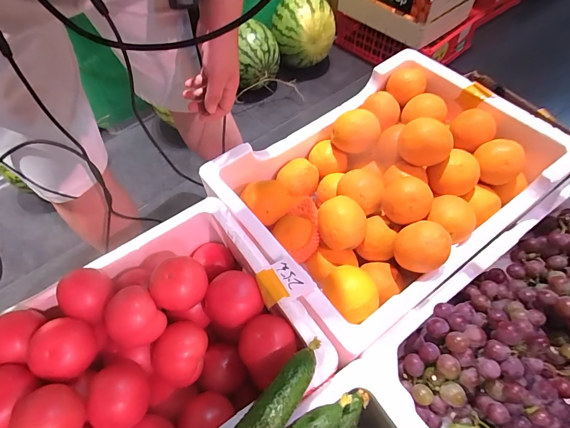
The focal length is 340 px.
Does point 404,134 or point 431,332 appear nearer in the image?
point 431,332

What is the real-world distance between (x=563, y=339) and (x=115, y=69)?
57.91 inches

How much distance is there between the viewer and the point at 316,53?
142.7 centimetres

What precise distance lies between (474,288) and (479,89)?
38.8 cm

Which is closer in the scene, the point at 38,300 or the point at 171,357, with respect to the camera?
the point at 171,357

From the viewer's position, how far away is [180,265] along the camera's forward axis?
0.40 meters

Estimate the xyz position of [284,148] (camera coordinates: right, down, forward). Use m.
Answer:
(-0.002, -0.123, 0.649)

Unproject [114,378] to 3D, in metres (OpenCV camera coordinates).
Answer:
(-0.186, 0.179, 0.351)

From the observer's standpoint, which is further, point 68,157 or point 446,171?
point 446,171

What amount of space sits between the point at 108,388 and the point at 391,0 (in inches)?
61.41

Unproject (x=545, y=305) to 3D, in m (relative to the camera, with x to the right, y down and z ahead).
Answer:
(0.375, 0.133, 0.499)

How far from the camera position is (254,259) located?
17.26 inches

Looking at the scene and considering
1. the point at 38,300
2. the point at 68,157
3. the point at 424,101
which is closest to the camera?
the point at 38,300

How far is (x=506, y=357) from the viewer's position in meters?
0.43

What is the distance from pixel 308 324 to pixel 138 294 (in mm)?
201

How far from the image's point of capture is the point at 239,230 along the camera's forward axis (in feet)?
1.55

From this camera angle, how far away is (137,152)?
1.24 m

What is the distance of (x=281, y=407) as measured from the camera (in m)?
0.30

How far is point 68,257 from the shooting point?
1.02 meters

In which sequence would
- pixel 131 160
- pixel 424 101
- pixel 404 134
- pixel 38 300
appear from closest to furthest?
pixel 38 300, pixel 404 134, pixel 424 101, pixel 131 160

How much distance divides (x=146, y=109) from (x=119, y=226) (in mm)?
818

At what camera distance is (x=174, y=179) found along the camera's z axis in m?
1.19

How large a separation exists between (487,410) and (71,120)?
2.285ft
